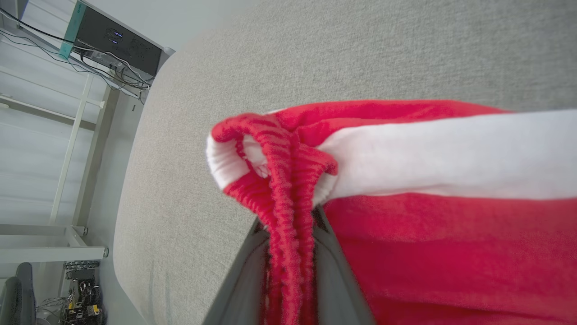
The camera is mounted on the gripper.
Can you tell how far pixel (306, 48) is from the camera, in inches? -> 7.3 inches
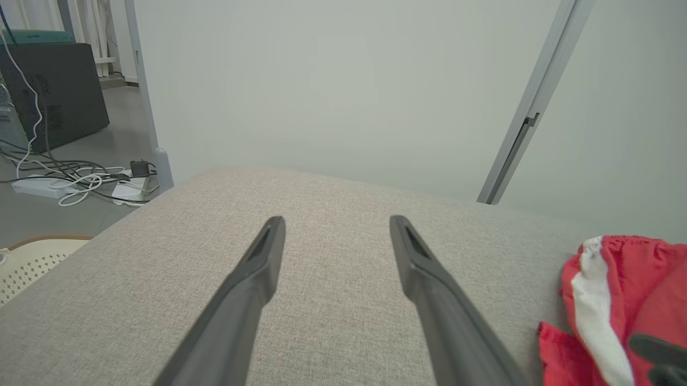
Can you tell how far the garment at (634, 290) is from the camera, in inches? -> 8.7 inches
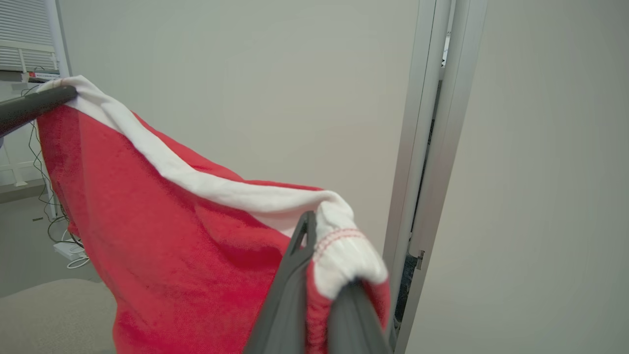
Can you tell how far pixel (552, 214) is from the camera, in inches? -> 10.7 inches
